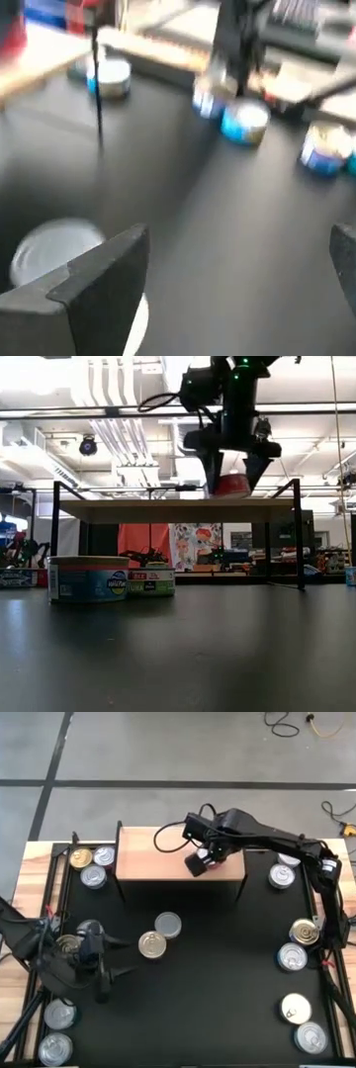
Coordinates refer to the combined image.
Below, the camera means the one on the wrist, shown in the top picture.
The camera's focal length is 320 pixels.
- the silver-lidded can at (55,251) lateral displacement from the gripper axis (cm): left 17
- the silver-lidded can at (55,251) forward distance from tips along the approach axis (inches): 7
